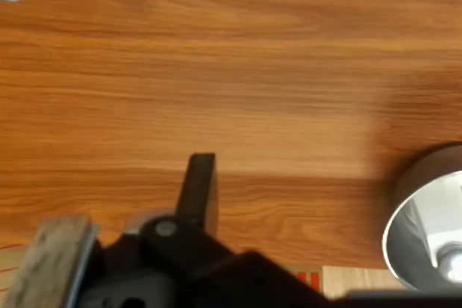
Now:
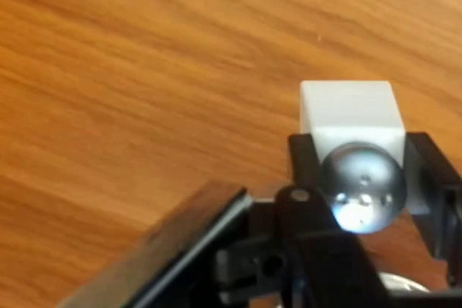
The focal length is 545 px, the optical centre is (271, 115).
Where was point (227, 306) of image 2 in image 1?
on the gripper
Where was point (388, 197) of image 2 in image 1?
moved
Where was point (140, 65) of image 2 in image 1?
[220, 57]
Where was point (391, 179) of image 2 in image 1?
moved
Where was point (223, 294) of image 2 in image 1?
on the gripper
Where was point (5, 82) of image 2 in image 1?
[118, 101]
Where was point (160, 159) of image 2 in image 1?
[262, 123]
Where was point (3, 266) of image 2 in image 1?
hidden
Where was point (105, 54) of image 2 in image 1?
[189, 57]
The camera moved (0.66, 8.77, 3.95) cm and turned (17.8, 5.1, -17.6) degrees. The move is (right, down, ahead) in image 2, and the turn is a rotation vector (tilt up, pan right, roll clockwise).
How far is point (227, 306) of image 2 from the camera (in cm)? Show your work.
Match in image 1: it moves with the camera, so can't triangulate
Depth by eye ≈ 12.3 cm
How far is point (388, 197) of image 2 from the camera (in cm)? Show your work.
Match in image 1: it moved, so can't triangulate
Depth by eye ≈ 15.3 cm
